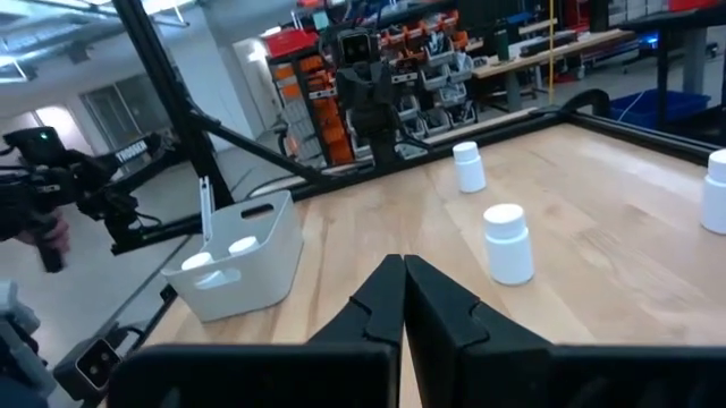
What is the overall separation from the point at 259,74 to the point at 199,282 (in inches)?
207.14

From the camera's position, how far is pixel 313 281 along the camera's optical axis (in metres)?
0.48

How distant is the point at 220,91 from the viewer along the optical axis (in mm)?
5209

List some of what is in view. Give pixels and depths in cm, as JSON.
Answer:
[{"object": "basket", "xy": [239, 266], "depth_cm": 42.4}]

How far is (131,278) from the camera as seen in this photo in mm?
2965

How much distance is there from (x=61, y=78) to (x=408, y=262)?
20.415 ft

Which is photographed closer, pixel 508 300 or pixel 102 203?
pixel 508 300

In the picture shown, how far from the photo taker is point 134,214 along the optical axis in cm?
80.7

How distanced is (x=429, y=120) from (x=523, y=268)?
2.49 m

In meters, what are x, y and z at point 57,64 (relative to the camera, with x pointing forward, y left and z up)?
(4.623, 3.896, 1.800)

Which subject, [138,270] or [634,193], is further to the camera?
[138,270]

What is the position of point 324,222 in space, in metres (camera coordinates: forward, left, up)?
(0.642, 0.068, -0.030)

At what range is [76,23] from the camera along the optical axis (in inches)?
180.95

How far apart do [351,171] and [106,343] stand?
0.52 m

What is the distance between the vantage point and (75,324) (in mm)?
2495

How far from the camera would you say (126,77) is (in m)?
4.83

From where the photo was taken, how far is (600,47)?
2.33 metres

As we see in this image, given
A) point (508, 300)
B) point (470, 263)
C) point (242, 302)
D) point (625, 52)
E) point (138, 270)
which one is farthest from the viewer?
point (625, 52)
